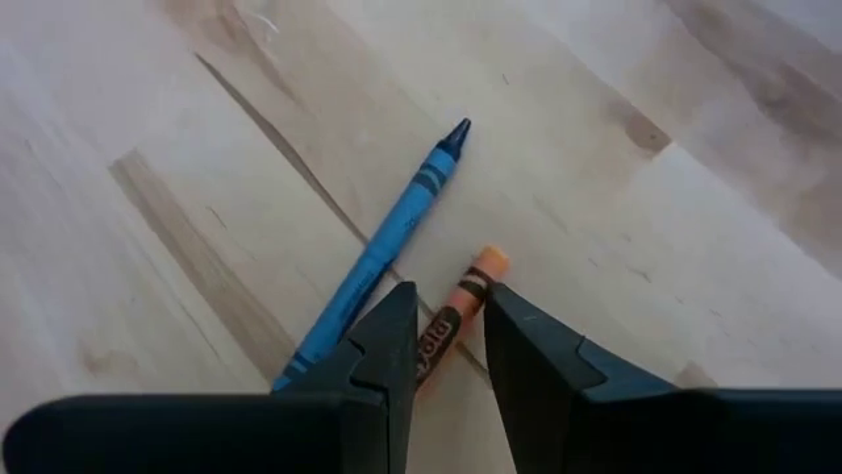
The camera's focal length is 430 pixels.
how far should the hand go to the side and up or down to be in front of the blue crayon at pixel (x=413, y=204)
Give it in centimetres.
Left 1.2 cm and up 2.2 cm.
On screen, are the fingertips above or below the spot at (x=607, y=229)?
Below.
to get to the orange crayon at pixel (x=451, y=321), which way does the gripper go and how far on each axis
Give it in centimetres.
Left 0.2 cm, down 0.4 cm and back 0.1 cm.
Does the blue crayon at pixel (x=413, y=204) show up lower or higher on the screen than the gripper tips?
Higher.
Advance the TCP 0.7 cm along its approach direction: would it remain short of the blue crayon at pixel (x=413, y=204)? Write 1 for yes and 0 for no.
1
